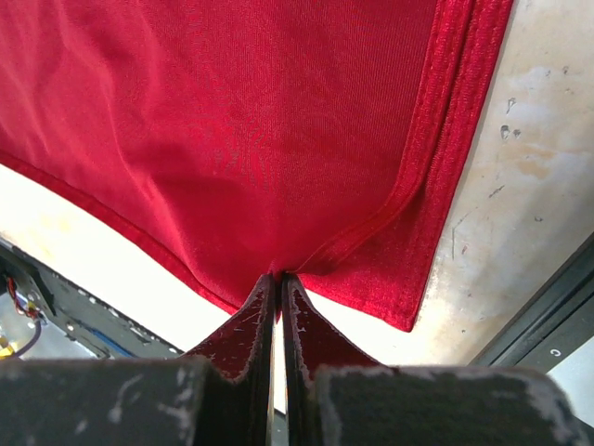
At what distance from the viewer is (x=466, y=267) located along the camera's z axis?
0.435 ft

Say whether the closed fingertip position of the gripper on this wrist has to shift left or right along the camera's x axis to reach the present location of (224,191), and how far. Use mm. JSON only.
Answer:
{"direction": "left", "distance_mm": 26}

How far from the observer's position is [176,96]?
0.161 m

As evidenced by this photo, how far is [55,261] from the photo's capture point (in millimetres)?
378

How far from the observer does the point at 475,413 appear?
3.1 cm

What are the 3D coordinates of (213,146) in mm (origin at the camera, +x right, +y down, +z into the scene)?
(-34, -31, 164)

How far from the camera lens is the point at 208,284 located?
0.204 m

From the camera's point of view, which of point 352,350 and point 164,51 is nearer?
point 352,350

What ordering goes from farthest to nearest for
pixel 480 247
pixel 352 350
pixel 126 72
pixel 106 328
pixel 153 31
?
1. pixel 106 328
2. pixel 126 72
3. pixel 153 31
4. pixel 480 247
5. pixel 352 350

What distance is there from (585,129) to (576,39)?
0.82 inches

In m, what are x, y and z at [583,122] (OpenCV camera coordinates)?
(0.067, -0.024, 0.094)

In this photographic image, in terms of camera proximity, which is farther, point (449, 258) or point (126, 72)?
point (126, 72)

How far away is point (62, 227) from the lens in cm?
31.9

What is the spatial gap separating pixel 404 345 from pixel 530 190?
0.087m

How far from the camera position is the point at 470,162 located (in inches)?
4.50

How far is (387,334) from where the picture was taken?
0.171 meters

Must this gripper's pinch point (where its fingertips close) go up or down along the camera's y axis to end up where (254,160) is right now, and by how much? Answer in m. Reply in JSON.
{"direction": "up", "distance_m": 0.046}

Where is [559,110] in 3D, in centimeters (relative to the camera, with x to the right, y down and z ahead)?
(6.2, -2.7, 9.6)

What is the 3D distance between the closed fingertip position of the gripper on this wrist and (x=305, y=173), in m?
0.041

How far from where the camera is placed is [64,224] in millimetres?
313

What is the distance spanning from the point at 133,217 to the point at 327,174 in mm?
144

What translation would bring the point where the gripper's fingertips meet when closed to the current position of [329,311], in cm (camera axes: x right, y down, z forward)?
(2.1, 1.9, 3.6)

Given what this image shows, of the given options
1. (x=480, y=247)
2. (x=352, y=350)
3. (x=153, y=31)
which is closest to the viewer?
(x=352, y=350)

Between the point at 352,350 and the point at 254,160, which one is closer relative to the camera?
the point at 352,350

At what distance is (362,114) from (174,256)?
146 millimetres

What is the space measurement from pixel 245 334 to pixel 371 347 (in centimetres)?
10.9
